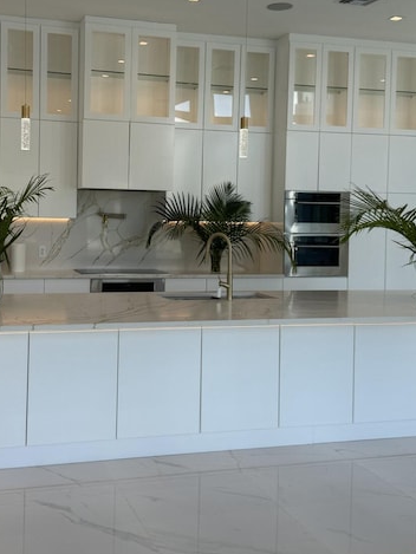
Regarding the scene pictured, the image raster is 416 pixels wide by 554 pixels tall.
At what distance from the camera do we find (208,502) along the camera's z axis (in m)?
3.41

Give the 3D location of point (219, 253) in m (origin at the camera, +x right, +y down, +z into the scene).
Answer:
(0.10, -0.23, 6.84)

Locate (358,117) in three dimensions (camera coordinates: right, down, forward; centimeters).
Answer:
(146, -156, 692)

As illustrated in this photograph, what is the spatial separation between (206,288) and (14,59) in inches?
105

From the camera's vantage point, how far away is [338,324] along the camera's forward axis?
169 inches

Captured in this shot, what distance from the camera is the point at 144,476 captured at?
3688 mm

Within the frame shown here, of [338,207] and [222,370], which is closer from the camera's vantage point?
[222,370]

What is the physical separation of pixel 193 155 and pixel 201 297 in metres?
2.42

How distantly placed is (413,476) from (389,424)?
0.62 metres

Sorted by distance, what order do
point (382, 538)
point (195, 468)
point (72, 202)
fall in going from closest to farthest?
point (382, 538), point (195, 468), point (72, 202)

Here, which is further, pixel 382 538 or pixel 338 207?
pixel 338 207

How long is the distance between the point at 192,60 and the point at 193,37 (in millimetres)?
217

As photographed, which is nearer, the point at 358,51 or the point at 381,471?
the point at 381,471

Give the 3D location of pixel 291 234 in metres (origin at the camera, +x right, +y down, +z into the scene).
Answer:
(0.79, -0.41, 6.81)

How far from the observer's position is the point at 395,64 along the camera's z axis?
6951 millimetres

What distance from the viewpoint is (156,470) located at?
3777mm

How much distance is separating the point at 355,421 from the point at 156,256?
3.14 m

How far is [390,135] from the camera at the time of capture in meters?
7.03

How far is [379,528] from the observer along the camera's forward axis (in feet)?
10.6

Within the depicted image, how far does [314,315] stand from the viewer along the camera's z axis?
410cm

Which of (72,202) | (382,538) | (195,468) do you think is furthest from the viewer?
(72,202)

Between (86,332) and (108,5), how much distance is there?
3.17 metres

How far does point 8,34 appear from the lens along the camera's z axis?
19.6 ft
